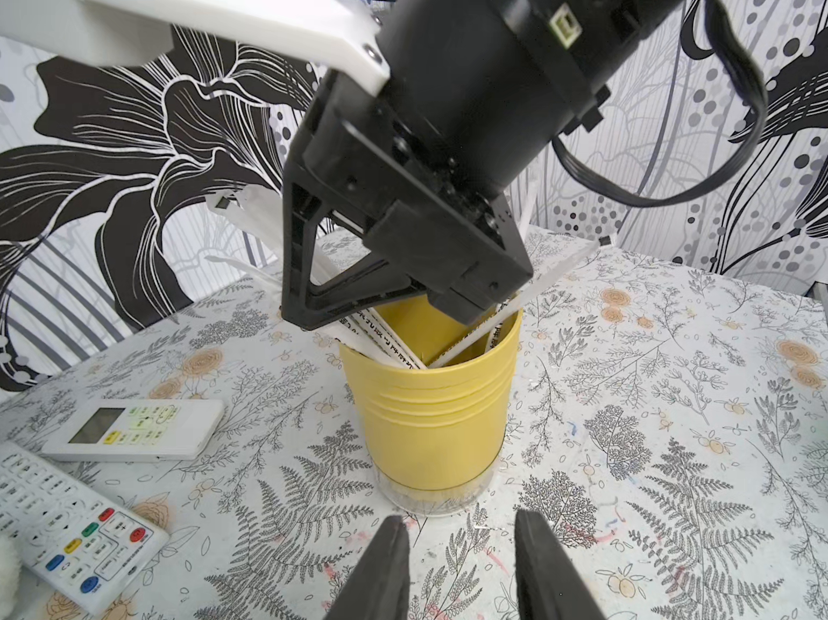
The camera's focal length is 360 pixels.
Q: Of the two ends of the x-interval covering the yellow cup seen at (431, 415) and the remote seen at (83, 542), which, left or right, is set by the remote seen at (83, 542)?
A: left
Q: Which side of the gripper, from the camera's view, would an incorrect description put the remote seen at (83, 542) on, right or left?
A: right
